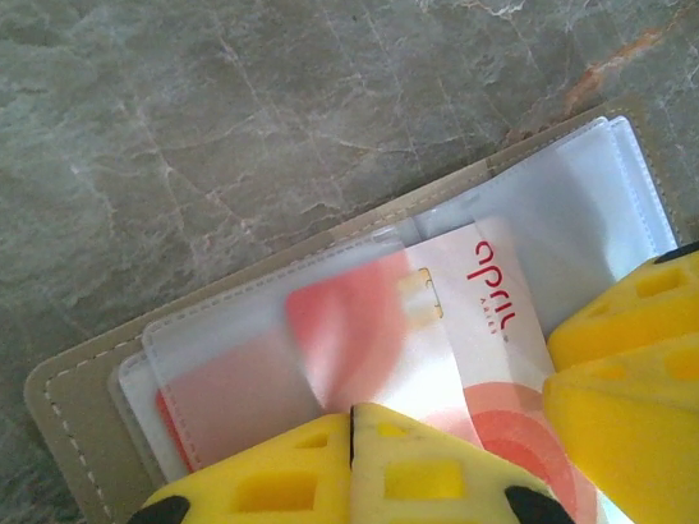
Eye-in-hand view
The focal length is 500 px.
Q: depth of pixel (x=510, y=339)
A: 11 cm
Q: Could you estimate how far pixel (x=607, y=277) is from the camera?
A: 13 cm
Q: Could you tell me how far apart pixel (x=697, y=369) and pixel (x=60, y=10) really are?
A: 13 cm
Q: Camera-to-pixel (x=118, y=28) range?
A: 9 cm
